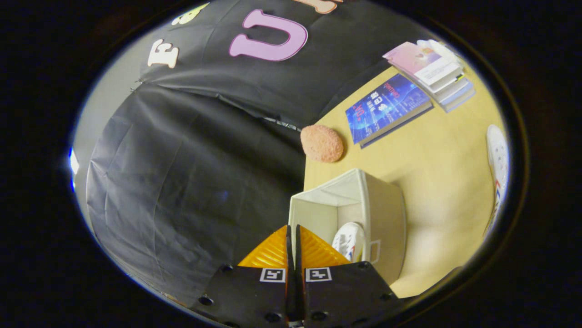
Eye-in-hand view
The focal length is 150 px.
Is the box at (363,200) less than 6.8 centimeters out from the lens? no
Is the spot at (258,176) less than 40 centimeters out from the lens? no
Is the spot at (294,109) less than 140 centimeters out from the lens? yes
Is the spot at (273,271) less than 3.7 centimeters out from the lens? no
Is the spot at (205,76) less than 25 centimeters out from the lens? no
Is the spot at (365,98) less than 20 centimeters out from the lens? no
